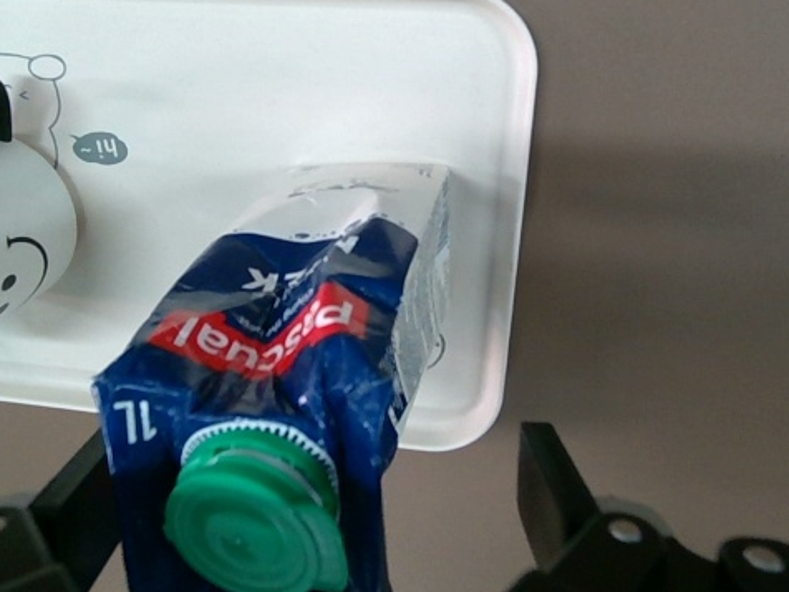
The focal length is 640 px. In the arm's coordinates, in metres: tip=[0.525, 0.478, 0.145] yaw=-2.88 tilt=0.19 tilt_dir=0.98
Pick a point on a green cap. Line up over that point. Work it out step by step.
Green cap: pixel (251, 516)
Going straight down, the gripper lands at: (396, 258)
Error right in the picture ≈ -0.004 m
Error up in the picture ≈ 0.020 m (measured parallel to the ground, though from here the point appears below the landing spot)
Picture right, in the arm's axes = (cos(yaw), sin(yaw)) = (cos(-2.88), sin(-2.88)) = (-0.966, -0.259)
Picture up, in the arm's axes = (-sin(yaw), cos(yaw)) = (0.259, -0.966)
Move = error right × picture right + error up × picture up = -0.004 × (-0.966, -0.259) + 0.020 × (0.259, -0.966) = (0.009, -0.018) m
New position = tip + move = (0.525, 0.478) + (0.009, -0.018) = (0.534, 0.460) m
Distance to move = √(0.009² + (-0.018)²) = 0.02012 m
Lined up to begin with (within 0.02 m)? 0.02012 ≥ 0.02, so no
